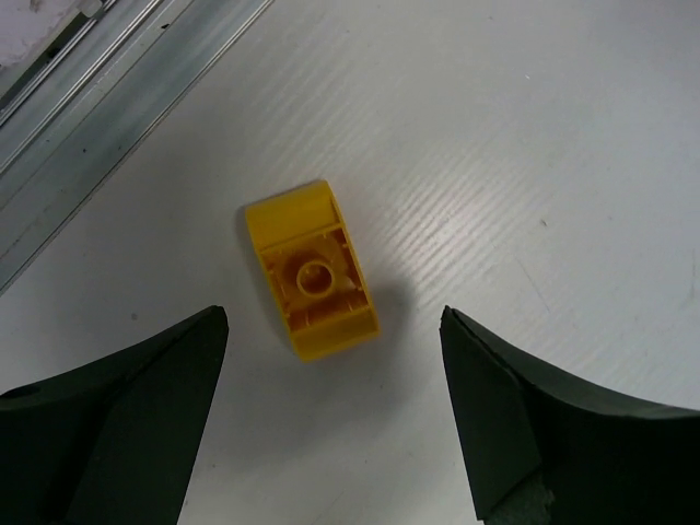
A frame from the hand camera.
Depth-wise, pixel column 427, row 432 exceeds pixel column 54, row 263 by 2.6cm.
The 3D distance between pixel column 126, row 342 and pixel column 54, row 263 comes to 4.0cm.
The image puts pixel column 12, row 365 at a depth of 16.2cm.
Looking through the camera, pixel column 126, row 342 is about 16.5cm away.
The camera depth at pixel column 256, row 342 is 17.1cm.
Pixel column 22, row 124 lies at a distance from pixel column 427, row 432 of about 19.6cm.
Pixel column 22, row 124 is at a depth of 15.0cm.
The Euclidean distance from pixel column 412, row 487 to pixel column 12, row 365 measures 17.0cm.
